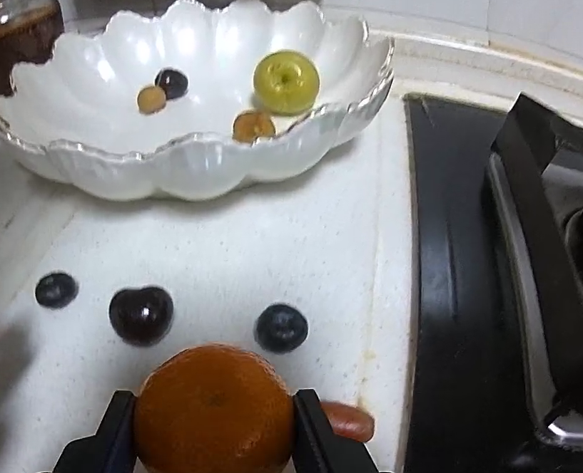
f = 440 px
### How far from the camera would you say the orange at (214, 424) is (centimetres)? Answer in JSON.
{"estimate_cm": 9.5}

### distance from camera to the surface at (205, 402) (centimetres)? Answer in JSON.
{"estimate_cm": 9.8}

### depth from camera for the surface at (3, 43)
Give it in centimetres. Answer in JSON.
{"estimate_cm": 28.8}

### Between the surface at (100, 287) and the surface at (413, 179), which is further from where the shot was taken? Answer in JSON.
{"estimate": "surface at (413, 179)"}

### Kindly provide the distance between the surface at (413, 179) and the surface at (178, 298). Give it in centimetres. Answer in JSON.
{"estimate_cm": 16.9}

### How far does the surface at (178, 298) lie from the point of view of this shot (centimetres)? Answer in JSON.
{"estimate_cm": 20.9}

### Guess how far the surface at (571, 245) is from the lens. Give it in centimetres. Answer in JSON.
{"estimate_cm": 22.5}

